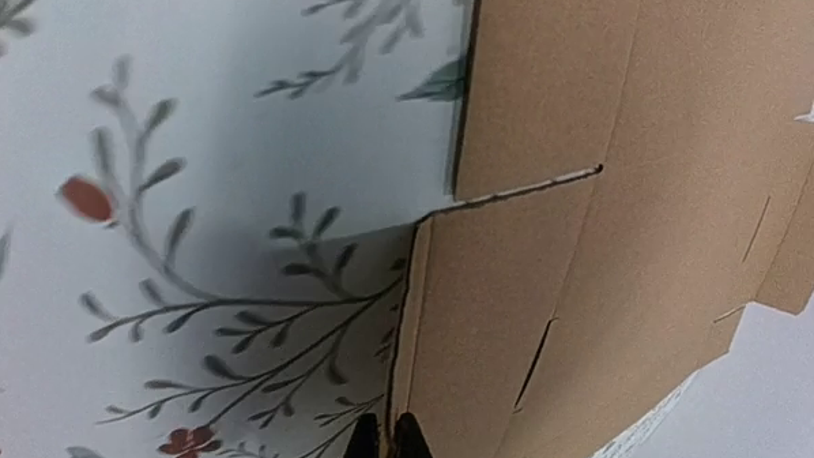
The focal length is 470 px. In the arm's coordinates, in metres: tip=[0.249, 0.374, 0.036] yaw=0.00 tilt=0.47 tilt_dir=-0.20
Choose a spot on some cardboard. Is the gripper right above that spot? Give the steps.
Cardboard: at (564, 304)
Spot straight below the gripper: (339, 355)
Offset right in the picture ≈ 0.081 m
Offset up in the picture ≈ -0.019 m (measured in the arm's xy plane; from this camera angle, the point appears above the landing spot)
Picture right, in the arm's axes = (cos(yaw), sin(yaw)) = (cos(0.00), sin(0.00)) = (1.000, 0.000)
Picture up, in the arm's axes = (-sin(yaw), cos(yaw)) = (0.000, 1.000)
Move = offset right × picture right + offset up × picture up = 0.081 × (1.000, 0.000) + (-0.019) × (0.000, 1.000) = (0.081, -0.019) m
Goal = tip + move = (0.249, 0.374) + (0.081, -0.019) = (0.330, 0.355) m
Length of the move = √(0.081² + (-0.019)²) = 0.083 m
Lined up (within 0.02 m)? 0.083 ≥ 0.02, so no
